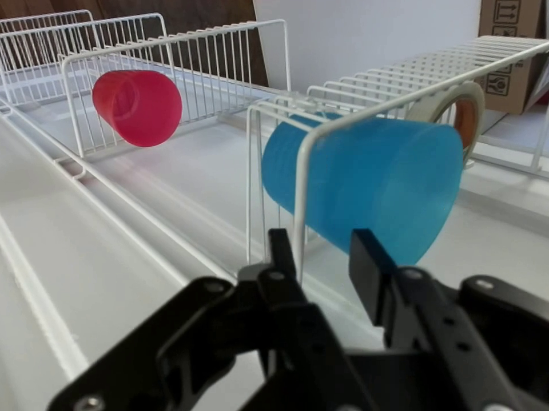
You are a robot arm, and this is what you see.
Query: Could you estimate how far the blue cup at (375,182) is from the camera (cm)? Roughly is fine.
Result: The depth is 20 cm.
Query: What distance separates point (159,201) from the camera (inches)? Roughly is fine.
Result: Point (159,201) sits about 16 in away.
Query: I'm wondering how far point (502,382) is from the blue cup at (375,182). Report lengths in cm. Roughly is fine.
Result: 13 cm or so.
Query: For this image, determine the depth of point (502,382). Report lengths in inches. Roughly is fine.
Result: 3 in from the camera.
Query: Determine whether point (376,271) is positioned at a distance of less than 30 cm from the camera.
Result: Yes.
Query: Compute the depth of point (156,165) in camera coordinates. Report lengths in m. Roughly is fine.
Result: I'd estimate 0.49 m.
